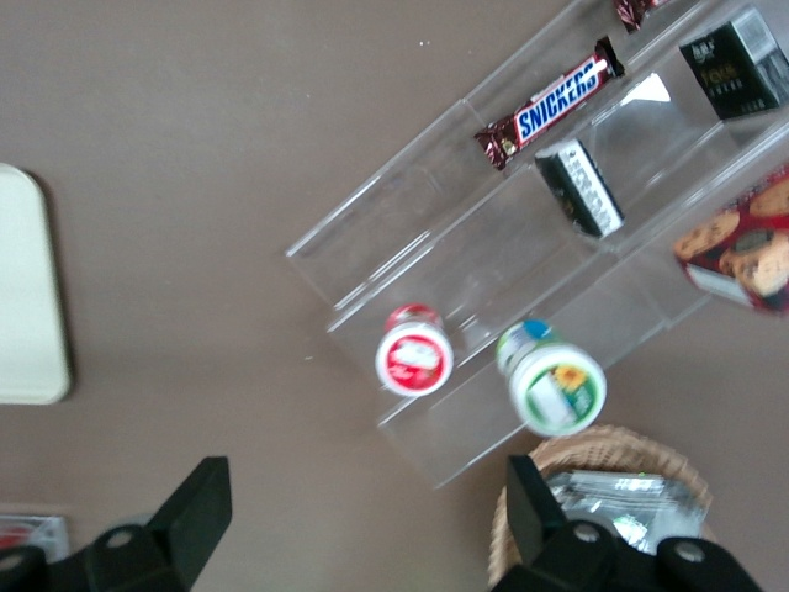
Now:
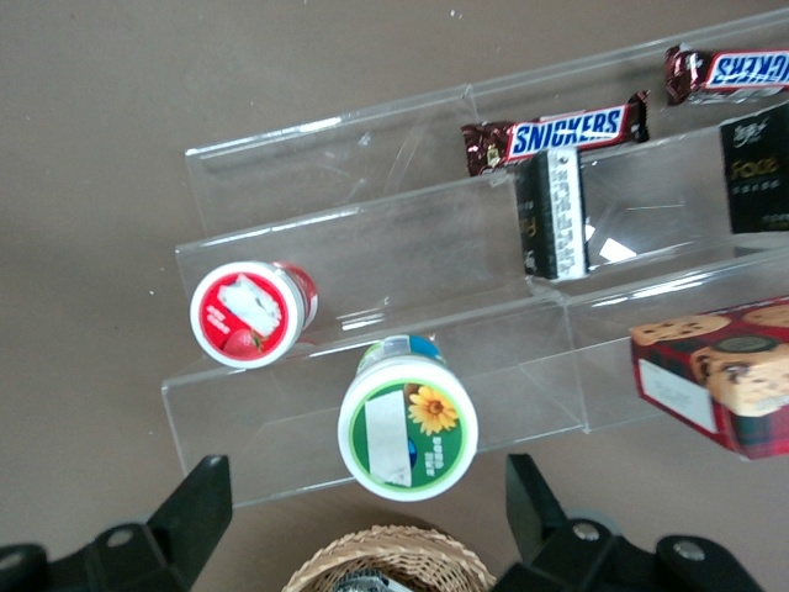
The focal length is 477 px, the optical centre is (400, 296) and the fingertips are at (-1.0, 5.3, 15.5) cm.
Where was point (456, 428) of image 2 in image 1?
[587, 380]
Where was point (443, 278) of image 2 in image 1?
[518, 260]
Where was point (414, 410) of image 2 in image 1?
[559, 382]
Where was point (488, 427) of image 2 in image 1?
[599, 354]
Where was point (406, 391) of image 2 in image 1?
[549, 374]
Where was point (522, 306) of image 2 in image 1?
[588, 265]
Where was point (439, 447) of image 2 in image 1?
[581, 395]
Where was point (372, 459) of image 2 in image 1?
[548, 418]
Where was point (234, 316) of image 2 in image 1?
[409, 366]
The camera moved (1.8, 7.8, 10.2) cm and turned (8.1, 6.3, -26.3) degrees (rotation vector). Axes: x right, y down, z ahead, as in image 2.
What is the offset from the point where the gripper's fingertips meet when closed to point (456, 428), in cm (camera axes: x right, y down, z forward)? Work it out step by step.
In image 1: (587, 380)
Lens distortion: small
With the camera's turn undone = (587, 380) rotated by (-8.1, -6.3, 26.3) degrees = (466, 511)
Disparity in y = 511 - 428 = 83 px
Pixels from centre = 511 - 296 = 215 px
Depth = (focal length × move down - pixels from centre × move ahead) / disparity = (477 × 7.8 - 215 × 10.2) / 83 = (3720.6 - 2193) / 83 = 1527.6 / 83 = 18.4 cm
Right of the camera = (x - centre x) × depth / focal length = (456 - 400) × 18.4 / 477 = 2.2 cm
Down from the camera = (y - centre y) × depth / focal length = (428 - 296) × 18.4 / 477 = 5.1 cm
Offset = (right, down, depth) - fingertips = (2.2, 5.1, 18.4) - (-1.0, 5.3, 15.5) = (3.2, -0.2, 2.9) cm
Between the fingers? no
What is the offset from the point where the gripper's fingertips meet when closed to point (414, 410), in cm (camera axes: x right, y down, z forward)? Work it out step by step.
In image 1: (559, 382)
Lens distortion: small
With the camera's turn undone = (559, 382) rotated by (-8.1, -6.3, 26.3) degrees = (440, 501)
Disparity in y = 501 - 410 = 91 px
Pixels from centre = 501 - 296 = 205 px
Depth = (focal length × move down - pixels from centre × move ahead) / disparity = (477 × 7.8 - 205 × 10.2) / 91 = (3720.6 - 2091) / 91 = 1629.6 / 91 = 17.9 cm
Right of the camera = (x - centre x) × depth / focal length = (414 - 400) × 17.9 / 477 = 0.5 cm
Down from the camera = (y - centre y) × depth / focal length = (410 - 296) × 17.9 / 477 = 4.3 cm
Offset = (right, down, depth) - fingertips = (0.5, 4.3, 17.9) - (-1.0, 5.3, 15.5) = (1.5, -1.0, 2.4) cm
Between the fingers? no
